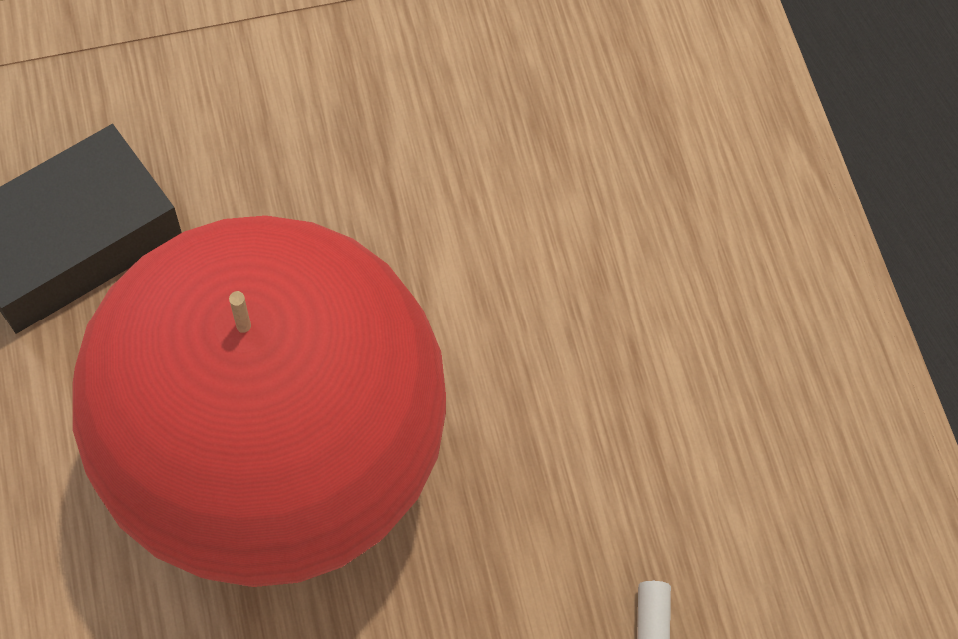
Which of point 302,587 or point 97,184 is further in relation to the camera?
point 97,184

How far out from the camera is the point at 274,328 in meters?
0.27

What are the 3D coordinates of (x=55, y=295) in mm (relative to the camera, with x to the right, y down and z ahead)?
(-84, -5, 328)

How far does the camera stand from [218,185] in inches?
13.64

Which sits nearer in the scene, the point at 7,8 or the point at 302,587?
the point at 302,587

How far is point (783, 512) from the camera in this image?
1.043ft

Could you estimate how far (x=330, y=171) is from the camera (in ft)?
1.14

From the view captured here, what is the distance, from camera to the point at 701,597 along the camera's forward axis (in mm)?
310

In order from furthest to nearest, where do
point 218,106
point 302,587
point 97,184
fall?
1. point 218,106
2. point 97,184
3. point 302,587

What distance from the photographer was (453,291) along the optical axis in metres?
0.34

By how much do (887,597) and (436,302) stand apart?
10.5 centimetres

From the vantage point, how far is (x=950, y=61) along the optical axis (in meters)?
2.12

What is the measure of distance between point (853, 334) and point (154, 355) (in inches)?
5.72

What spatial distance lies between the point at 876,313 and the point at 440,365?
10.0 centimetres

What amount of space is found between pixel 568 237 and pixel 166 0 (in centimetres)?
10.5

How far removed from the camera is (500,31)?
36.5cm

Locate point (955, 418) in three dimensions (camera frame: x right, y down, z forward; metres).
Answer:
(0.548, 0.114, 1.904)

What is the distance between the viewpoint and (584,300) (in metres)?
0.34

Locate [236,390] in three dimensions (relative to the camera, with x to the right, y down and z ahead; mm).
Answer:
(-38, 11, 262)

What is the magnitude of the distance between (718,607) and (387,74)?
135 mm

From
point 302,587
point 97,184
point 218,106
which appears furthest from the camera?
point 218,106

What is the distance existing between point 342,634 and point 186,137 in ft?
0.37
